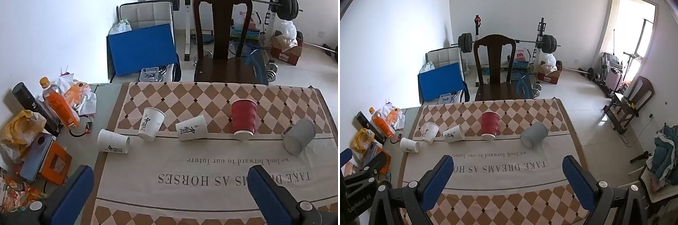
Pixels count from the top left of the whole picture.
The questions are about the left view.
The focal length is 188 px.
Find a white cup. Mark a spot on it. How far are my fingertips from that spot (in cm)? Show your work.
Where the fingertips would meet: pixel (168, 160), depth ~ 13.1 cm
White cup: pixel (113, 142), depth ~ 52.8 cm
Ahead = object depth - fingertip depth = 52.8 - 13.1 = 39.7 cm
Right of the fingertips ~ -16.2 cm
Down from the fingertips ~ 5.5 cm
Straight-line distance = sqrt(ahead**2 + right**2 + down**2) = sqrt(39.7**2 + (-16.2)**2 + 5.5**2) = 43.2 cm
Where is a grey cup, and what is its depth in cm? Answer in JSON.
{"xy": [298, 136], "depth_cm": 45.7}
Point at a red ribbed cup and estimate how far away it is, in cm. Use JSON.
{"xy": [243, 119], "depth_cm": 52.8}
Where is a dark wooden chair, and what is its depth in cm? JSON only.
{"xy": [221, 33], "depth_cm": 121.1}
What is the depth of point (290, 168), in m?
0.47
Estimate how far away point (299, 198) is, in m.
0.41
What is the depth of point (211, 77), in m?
1.25
